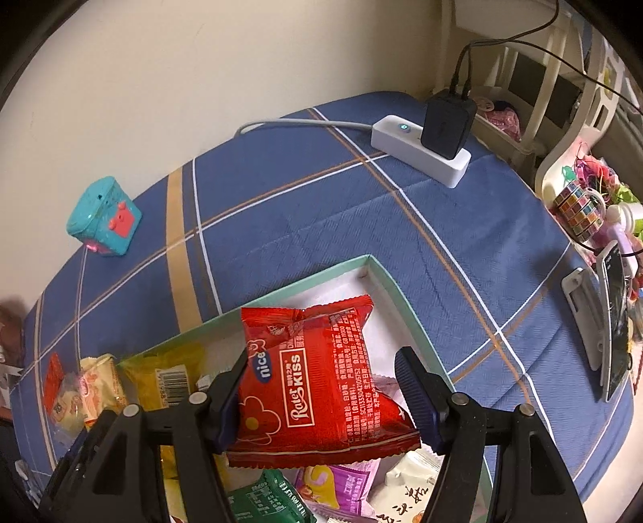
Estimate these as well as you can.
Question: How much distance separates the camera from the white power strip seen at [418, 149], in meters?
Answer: 0.222 meters.

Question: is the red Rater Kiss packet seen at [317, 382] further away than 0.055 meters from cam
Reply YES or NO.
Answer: YES

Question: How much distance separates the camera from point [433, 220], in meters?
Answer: About 0.213 meters from the camera.

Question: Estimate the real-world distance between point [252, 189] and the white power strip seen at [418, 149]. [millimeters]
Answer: Estimated: 184 millimeters.

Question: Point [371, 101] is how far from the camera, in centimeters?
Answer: Looks like 31.7 centimeters.

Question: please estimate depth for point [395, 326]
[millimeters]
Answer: Its depth is about 173 millimeters.

